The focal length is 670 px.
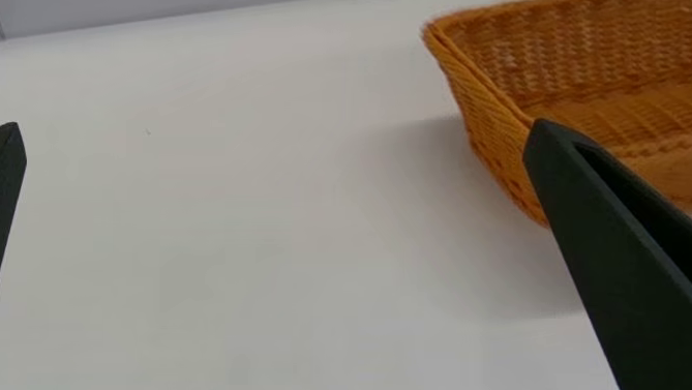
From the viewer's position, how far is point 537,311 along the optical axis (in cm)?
39.9

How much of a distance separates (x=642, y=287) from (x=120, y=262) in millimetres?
372

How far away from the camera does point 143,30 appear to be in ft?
2.203

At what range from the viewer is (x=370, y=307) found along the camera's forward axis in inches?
15.66

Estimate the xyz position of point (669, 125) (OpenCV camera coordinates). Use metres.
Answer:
(0.226, -0.050, 0.514)

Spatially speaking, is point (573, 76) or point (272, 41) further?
point (272, 41)

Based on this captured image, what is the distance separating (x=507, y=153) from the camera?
0.436 m

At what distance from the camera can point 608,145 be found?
497 millimetres

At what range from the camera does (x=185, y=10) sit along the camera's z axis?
2.298 feet

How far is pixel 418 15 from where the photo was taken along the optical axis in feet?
2.257

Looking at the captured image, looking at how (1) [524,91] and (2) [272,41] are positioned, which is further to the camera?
(2) [272,41]

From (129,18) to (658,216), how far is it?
0.678 metres

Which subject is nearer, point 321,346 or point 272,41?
point 321,346

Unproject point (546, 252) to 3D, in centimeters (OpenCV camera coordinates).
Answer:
(11.9, 3.5, 43.4)

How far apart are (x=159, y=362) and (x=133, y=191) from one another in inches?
6.14

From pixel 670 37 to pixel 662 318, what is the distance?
514mm

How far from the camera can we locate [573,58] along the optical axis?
0.529m

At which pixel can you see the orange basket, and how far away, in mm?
[671,78], 556 mm
